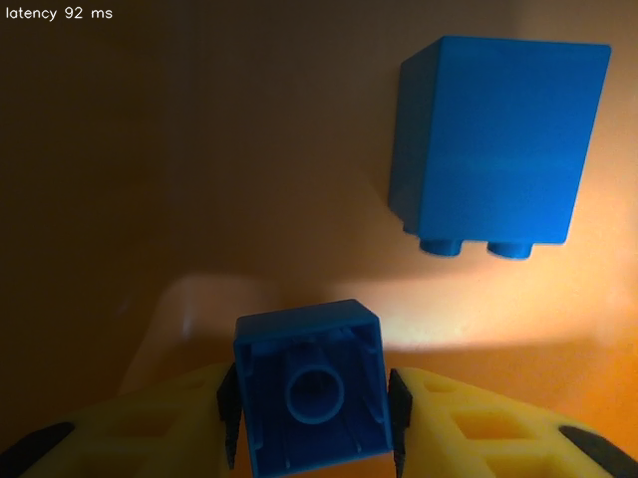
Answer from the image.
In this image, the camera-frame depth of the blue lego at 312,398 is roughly 91 mm.
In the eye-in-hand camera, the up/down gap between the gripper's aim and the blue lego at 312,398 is 1 mm down.
